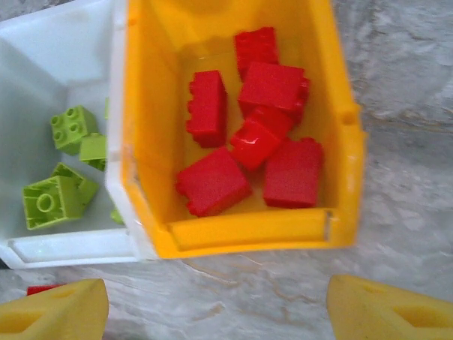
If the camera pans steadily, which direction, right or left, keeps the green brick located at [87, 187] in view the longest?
left
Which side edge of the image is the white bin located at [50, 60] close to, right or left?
left
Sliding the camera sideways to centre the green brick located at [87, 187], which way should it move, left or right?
left
